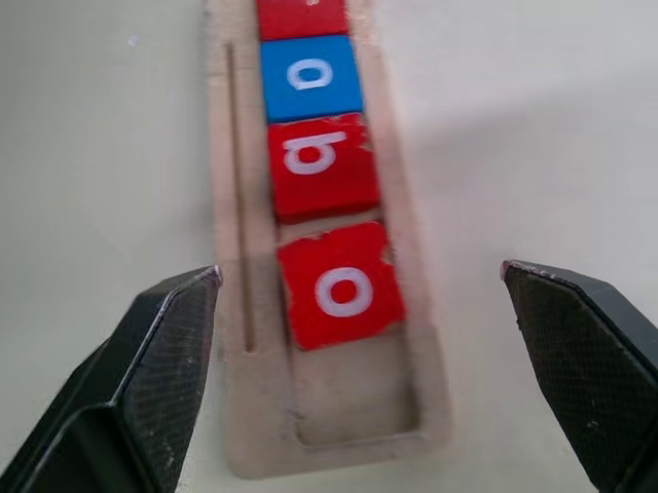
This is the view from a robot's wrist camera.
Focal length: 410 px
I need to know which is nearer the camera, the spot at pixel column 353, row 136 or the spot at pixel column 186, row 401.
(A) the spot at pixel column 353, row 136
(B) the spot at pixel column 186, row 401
B
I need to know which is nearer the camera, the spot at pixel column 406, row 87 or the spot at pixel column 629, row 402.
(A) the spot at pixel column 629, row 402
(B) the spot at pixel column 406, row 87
A
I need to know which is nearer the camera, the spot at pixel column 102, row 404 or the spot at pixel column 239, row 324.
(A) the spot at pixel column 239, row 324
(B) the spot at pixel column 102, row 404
B
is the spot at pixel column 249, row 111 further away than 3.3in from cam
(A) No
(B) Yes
B
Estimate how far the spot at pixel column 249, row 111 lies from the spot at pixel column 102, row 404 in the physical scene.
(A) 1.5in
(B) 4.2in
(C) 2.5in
B
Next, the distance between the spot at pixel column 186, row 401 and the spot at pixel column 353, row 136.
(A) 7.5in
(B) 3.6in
B
